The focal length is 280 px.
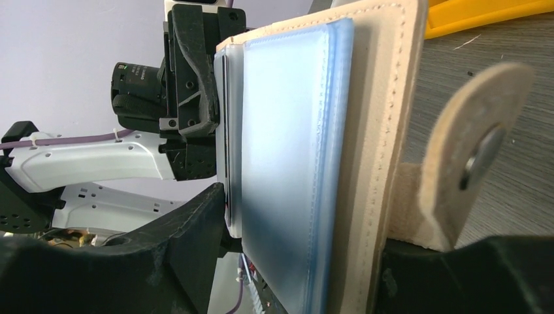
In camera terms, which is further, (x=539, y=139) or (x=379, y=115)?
(x=539, y=139)

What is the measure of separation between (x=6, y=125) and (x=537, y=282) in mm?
857

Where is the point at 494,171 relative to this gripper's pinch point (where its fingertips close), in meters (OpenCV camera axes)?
(0.180, -0.006, 0.079)

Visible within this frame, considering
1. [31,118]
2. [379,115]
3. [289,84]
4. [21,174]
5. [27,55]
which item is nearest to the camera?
[379,115]

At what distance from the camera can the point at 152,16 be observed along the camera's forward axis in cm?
60.4

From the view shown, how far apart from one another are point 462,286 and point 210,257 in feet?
0.26

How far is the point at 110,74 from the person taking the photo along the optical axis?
0.63 meters

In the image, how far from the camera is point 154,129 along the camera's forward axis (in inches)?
12.45

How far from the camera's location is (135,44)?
61.8cm

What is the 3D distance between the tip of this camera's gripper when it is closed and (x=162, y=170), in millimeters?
241

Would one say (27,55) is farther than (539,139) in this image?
Yes

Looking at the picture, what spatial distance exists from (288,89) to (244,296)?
57.5 centimetres

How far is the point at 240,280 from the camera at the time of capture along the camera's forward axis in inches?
23.63

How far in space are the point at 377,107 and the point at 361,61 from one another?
0.01 metres

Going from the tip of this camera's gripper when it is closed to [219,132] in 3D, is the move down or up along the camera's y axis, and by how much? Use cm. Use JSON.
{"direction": "up", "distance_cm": 3.1}

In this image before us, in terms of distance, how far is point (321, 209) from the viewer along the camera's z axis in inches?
3.19

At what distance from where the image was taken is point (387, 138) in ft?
0.21

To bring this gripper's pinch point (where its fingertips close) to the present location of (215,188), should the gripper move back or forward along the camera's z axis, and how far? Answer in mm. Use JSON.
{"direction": "back", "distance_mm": 20}

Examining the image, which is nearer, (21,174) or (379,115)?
(379,115)

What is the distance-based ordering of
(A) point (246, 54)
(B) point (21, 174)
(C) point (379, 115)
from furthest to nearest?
(B) point (21, 174) → (A) point (246, 54) → (C) point (379, 115)

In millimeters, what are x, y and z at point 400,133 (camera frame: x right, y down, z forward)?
(27, -5, 64)

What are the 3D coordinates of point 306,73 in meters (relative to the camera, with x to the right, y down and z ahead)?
(0.008, -0.024, 0.081)

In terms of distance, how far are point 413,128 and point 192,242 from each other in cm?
29.6

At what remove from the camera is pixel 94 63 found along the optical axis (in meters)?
0.61

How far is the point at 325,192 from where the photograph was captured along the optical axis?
0.08 meters

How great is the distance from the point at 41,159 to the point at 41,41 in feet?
1.31

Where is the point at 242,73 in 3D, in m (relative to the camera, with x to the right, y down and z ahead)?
(-0.016, -0.037, 0.124)
